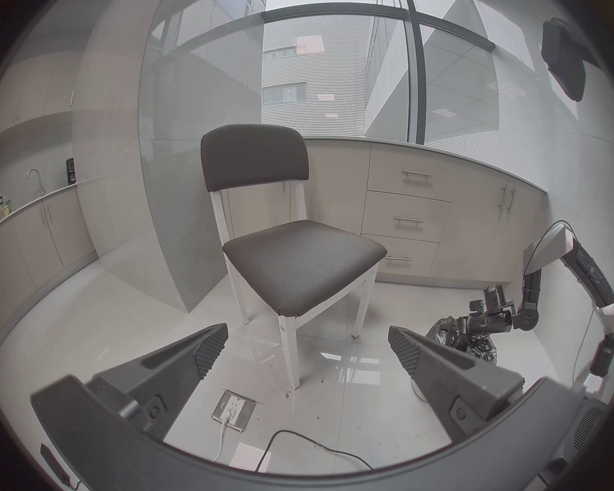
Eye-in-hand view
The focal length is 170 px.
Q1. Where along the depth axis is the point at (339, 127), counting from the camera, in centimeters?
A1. 115.7

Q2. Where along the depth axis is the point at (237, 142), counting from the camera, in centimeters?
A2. 44.4

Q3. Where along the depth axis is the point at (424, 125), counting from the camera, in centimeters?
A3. 88.6

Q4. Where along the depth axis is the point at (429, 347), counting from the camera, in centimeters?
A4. 6.1

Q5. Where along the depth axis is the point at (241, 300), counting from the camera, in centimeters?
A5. 66.9

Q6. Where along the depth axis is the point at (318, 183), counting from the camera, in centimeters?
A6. 81.0

